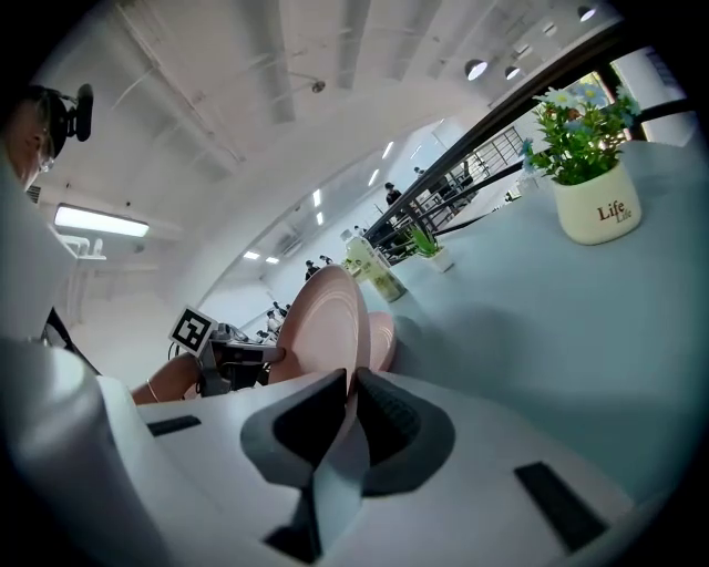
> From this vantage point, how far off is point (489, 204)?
2522mm
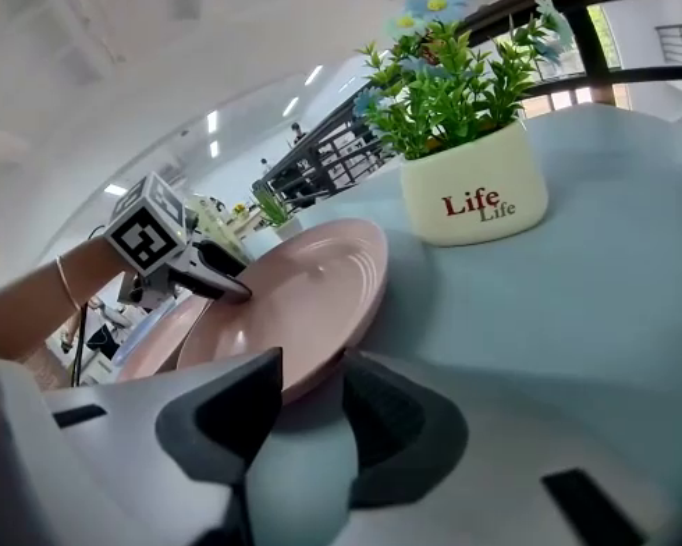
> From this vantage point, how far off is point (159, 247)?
162mm
